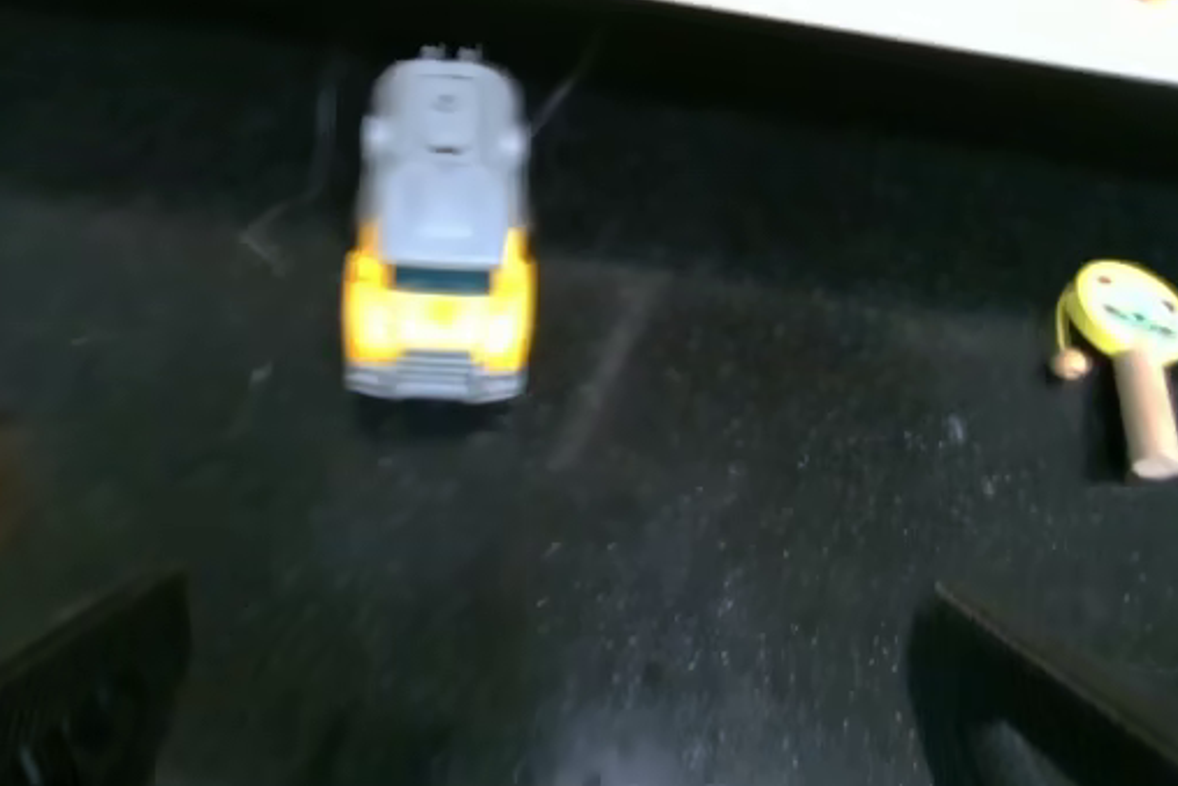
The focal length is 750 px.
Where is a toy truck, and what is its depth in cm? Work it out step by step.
Location: (441, 270)
Opposite edges: (435, 399), (447, 58)
Apparent size = √((447 − 435)² + (399 − 58)²) = 341 px
True size ≈ 11.2 cm
Distance from the camera = focal length × true size ÷ apparent size = 750 × 11.2 ÷ 341 = 24.6 cm
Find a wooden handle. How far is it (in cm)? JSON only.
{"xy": [1158, 457], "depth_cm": 28.2}
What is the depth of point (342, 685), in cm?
22.3
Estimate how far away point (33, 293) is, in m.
0.27
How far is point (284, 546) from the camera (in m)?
0.24
